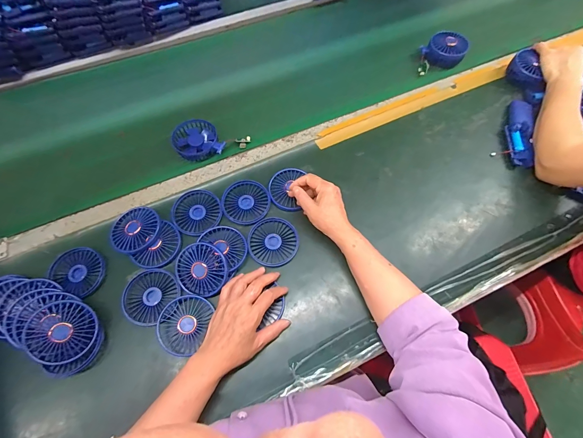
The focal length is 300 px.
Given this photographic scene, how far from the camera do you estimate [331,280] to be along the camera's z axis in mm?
497

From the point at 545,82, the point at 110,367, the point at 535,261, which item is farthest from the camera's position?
the point at 545,82

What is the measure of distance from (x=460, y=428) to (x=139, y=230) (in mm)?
502

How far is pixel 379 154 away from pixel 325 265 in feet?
0.841

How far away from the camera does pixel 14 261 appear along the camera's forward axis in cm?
50.5

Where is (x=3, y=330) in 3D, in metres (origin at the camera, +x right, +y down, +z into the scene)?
(-0.407, 0.157, 0.420)

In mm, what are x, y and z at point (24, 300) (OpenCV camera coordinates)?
(-389, 118, 433)

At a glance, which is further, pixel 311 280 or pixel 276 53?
pixel 276 53

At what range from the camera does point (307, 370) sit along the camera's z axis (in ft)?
1.466

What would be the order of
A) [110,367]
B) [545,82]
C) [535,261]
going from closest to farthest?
[110,367] → [535,261] → [545,82]

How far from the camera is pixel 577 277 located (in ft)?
2.133

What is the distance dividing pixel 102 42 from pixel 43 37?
0.115m

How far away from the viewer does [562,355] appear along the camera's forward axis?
726 mm

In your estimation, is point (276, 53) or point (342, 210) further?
point (276, 53)

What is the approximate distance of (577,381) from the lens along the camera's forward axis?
1.017 m

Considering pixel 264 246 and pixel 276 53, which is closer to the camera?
pixel 264 246

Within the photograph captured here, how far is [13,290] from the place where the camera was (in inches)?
17.71

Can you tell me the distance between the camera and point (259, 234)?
1.743ft

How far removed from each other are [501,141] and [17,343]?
888 millimetres

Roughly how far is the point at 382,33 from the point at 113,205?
744 mm

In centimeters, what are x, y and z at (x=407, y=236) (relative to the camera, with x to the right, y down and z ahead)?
(20.7, 3.2, 53.1)

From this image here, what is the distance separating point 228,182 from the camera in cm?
56.7

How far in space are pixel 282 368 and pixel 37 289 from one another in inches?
15.18
